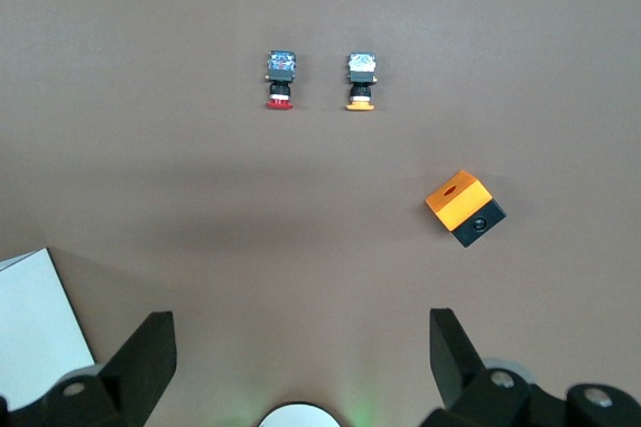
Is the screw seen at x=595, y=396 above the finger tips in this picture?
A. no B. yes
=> A
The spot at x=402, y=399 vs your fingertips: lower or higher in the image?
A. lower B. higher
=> A
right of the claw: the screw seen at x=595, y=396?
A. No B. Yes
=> B
